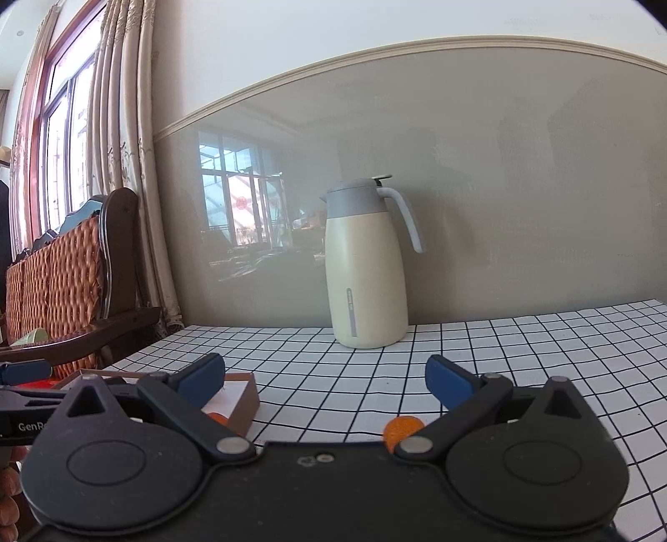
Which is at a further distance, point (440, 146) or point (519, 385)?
point (440, 146)

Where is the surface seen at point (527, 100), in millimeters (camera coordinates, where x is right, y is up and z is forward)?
(387, 352, 432)

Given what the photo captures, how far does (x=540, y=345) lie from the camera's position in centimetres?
38.1

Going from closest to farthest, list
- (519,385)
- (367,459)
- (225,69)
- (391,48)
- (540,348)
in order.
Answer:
(367,459), (519,385), (540,348), (391,48), (225,69)

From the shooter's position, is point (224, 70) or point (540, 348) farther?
point (224, 70)

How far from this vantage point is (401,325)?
0.504 meters

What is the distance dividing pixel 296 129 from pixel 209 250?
36.0 centimetres

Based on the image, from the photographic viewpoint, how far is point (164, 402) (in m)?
0.070

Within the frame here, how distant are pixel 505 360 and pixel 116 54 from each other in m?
1.318

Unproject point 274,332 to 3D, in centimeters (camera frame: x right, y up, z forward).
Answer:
(-10.9, -10.4, 63.7)

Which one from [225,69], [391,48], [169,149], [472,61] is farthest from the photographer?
[169,149]

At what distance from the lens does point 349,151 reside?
1.894ft

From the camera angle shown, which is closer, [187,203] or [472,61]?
[472,61]

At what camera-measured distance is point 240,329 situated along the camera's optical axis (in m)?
0.686

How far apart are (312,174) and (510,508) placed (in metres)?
0.637

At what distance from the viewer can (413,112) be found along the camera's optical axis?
0.518 metres

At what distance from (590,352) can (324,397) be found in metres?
0.382

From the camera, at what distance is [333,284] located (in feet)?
1.659

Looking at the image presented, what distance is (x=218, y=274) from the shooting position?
0.743 meters

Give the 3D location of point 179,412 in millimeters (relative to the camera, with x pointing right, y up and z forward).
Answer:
(-36, -32, 66)

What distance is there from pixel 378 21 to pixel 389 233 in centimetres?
49.6

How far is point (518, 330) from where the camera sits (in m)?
0.446

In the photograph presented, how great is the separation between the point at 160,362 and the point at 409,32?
2.781 feet
